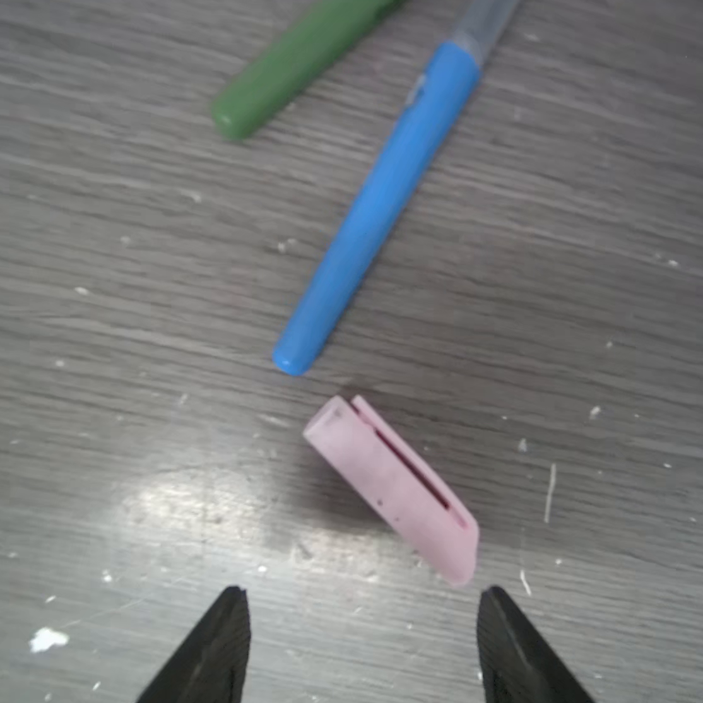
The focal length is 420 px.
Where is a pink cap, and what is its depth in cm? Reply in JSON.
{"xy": [393, 490], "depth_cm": 11.9}
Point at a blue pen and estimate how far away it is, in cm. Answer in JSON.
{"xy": [378, 199], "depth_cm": 10.1}
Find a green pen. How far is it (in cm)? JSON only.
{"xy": [306, 55], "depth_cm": 10.0}
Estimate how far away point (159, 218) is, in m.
0.109
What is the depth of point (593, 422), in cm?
11.7
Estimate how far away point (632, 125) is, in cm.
10.6
